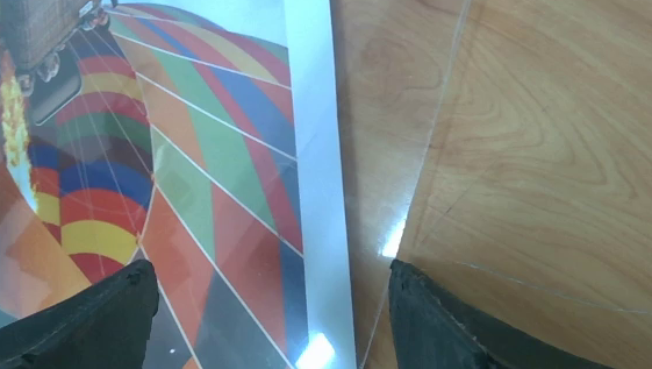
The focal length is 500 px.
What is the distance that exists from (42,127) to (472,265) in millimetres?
207

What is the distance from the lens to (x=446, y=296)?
0.11 m

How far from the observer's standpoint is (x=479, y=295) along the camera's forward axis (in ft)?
0.46

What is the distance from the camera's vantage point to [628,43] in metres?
0.13

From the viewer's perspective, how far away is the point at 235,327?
0.18 meters

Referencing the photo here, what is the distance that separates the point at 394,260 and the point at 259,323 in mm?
56

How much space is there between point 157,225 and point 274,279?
59 mm

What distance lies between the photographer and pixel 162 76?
19.6 centimetres

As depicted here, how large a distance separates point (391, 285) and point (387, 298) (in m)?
0.01

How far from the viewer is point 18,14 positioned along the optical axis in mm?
245

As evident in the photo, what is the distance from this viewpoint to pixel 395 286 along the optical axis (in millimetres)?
137

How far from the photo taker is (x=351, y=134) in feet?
0.53

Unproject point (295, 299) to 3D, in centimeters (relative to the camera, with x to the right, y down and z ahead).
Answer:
(-1.0, 3.9, 16.5)

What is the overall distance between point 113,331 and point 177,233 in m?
0.08

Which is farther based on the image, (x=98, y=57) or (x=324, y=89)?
(x=98, y=57)

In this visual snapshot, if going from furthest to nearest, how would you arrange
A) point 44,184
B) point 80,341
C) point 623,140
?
point 44,184
point 623,140
point 80,341

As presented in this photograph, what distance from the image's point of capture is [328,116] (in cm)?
16.2

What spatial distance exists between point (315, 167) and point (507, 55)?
0.211ft

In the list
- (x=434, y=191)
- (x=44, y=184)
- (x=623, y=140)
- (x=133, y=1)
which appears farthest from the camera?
(x=44, y=184)

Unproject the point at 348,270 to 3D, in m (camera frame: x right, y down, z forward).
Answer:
(0.007, 0.027, 0.157)

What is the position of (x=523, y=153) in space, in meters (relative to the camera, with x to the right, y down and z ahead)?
(0.052, -0.008, 0.137)

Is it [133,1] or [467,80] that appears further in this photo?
[133,1]

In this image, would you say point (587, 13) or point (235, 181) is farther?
point (235, 181)
